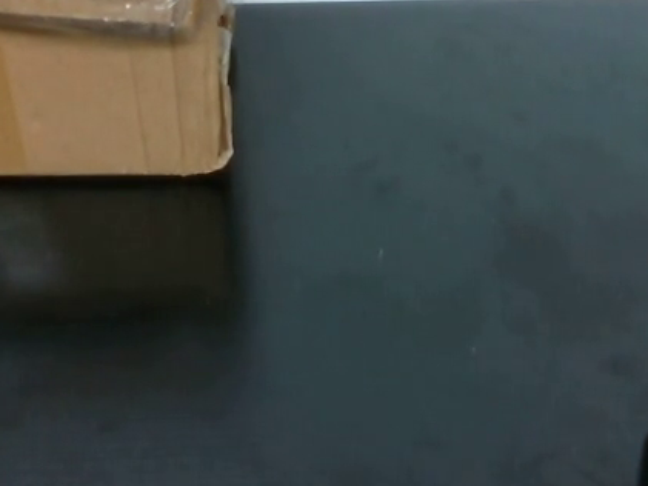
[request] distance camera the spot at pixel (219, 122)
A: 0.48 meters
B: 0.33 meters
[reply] A
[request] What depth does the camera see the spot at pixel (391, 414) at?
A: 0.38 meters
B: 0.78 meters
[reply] A
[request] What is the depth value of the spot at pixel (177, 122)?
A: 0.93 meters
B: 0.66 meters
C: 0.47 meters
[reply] C
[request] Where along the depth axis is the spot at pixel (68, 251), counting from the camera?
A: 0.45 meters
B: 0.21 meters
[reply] A
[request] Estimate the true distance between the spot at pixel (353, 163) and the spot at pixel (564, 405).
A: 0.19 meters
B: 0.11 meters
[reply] A
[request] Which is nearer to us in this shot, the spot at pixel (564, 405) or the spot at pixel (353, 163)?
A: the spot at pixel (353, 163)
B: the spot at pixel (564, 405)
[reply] B
